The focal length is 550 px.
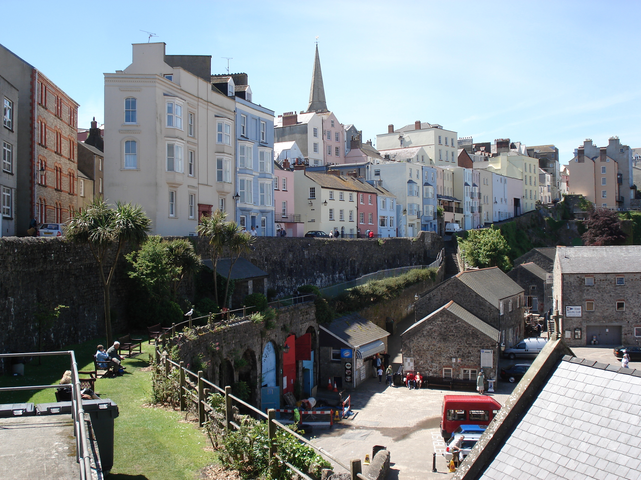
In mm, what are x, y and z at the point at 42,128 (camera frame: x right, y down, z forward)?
(-15863, -6375, 31375)

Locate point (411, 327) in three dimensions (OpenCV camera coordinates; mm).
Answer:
(5304, 5092, 31969)

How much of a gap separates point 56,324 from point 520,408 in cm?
1573

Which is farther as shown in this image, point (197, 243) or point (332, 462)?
point (197, 243)

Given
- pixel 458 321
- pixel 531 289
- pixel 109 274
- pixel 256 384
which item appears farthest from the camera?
pixel 531 289

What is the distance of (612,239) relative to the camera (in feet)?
236

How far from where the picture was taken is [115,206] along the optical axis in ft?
104

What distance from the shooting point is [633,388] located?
25.9ft

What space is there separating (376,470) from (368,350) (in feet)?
51.2

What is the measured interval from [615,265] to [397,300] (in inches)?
639

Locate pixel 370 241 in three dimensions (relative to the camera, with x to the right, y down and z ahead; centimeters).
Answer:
(439, 9, 4872)

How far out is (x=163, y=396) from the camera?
515 inches

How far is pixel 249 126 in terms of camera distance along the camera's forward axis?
137 feet

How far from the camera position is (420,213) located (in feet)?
218

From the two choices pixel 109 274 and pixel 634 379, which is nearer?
pixel 634 379

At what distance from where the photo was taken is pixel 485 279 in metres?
38.6

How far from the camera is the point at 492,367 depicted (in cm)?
3028

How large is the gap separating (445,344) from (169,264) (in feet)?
53.8

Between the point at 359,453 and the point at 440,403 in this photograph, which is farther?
the point at 440,403

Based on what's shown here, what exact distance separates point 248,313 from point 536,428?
61.4ft

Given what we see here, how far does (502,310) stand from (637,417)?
28.3 meters

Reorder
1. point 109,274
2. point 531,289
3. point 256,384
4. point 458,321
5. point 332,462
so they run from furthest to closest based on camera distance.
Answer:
point 531,289, point 458,321, point 256,384, point 109,274, point 332,462

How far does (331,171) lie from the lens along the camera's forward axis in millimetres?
58625
